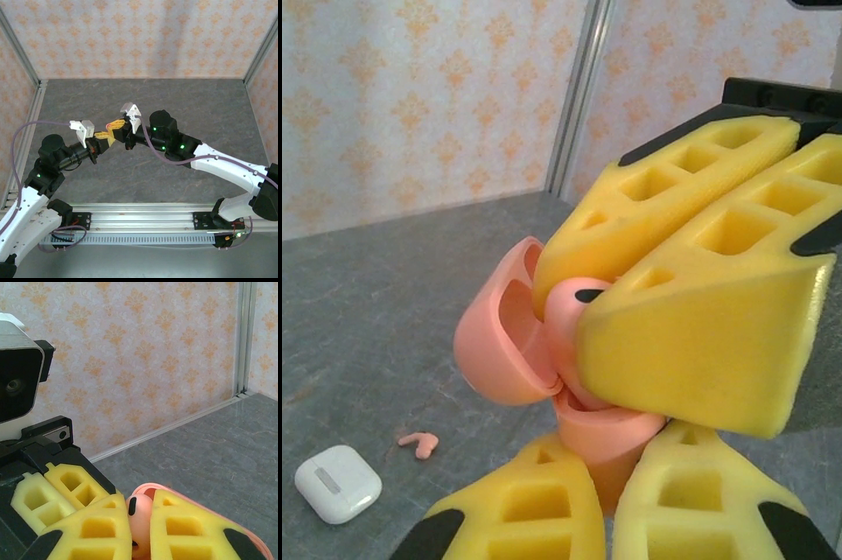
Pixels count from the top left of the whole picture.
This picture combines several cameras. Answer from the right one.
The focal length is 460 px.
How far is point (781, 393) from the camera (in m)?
0.071
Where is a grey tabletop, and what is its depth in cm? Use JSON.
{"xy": [343, 339], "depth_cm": 48.2}
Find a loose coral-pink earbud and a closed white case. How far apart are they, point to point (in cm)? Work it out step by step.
Loose coral-pink earbud: at (423, 440), depth ≈ 40.0 cm
Closed white case: at (338, 482), depth ≈ 34.1 cm
Gap in the image plane ≈ 4.2 cm
Depth gap = 40.0 − 34.1 = 5.9 cm
Total distance = √(gap in the image plane² + depth gap²) = √(4.2² + 5.9²) = 7.2 cm
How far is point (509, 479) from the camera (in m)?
0.071
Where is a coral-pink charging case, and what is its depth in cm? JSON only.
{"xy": [501, 344], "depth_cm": 7.2}
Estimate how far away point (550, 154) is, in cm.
95.4
